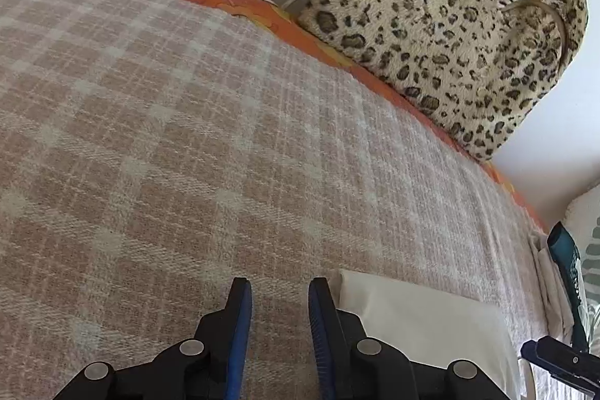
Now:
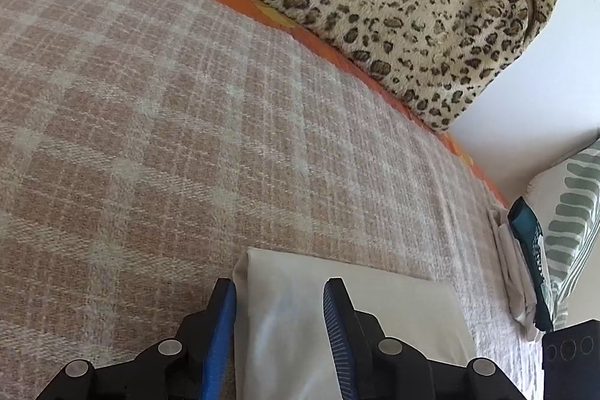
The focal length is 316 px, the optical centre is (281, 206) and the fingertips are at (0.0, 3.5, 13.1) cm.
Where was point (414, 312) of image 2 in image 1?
[469, 331]
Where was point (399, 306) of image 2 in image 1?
[455, 323]
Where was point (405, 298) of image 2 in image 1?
[459, 316]
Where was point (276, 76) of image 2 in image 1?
[343, 115]
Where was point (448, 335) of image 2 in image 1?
[498, 354]
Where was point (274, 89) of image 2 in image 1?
[343, 128]
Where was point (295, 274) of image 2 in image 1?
[355, 289]
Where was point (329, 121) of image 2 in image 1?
[390, 157]
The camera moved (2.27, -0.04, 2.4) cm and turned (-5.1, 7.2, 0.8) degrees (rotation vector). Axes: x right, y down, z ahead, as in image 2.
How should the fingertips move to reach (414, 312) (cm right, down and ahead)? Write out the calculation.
Match in image 1: (469, 331)
Lens distortion: too large to triangulate
Estimated depth ≈ 18.2 cm
Right of the camera ≈ 8.6 cm
Down from the camera ≈ 6.8 cm
Offset = (right, down, depth) - fingertips = (8.6, 6.8, 18.2) - (0.0, 3.5, 13.1) = (8.6, 3.3, 5.1) cm
Between the fingers? no
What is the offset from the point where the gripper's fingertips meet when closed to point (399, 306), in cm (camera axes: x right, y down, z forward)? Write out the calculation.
Match in image 1: (455, 323)
Lens distortion: too large to triangulate
Estimated depth ≈ 17.7 cm
Right of the camera ≈ 7.3 cm
Down from the camera ≈ 6.1 cm
Offset = (right, down, depth) - fingertips = (7.3, 6.1, 17.7) - (0.0, 3.5, 13.1) = (7.3, 2.6, 4.6) cm
Between the fingers? no
